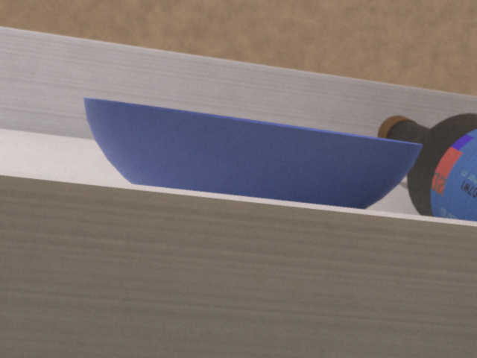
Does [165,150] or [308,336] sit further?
[165,150]

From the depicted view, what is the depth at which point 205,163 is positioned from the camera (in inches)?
11.06

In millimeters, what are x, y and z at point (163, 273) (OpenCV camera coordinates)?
(-21, 27, 235)

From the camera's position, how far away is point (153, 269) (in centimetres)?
23.5

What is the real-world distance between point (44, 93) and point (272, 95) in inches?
6.66

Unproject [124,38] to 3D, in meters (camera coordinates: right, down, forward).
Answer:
(-0.497, -0.614, 3.658)

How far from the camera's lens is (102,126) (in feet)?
0.997

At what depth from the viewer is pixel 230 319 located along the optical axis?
0.798ft

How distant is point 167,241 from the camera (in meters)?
0.233

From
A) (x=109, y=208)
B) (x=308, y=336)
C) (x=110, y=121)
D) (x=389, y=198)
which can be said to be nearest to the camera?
(x=109, y=208)

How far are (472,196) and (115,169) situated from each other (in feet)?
0.751

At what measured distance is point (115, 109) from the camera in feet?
0.961

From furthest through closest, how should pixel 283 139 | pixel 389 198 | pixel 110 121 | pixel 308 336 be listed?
pixel 389 198, pixel 110 121, pixel 283 139, pixel 308 336

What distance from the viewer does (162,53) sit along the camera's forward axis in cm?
61.3

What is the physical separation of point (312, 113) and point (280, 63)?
9.841ft

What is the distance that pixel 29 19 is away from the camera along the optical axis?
3685mm

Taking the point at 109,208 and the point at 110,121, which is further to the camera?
the point at 110,121

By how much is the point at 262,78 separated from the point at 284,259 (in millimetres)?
403

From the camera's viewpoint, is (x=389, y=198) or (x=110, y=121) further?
(x=389, y=198)

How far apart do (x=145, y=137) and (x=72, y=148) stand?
1.002ft

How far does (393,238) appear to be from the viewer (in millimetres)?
246

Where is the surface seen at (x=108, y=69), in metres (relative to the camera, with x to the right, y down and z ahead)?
(-0.095, -0.079, 0.608)

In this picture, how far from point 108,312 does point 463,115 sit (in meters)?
0.332
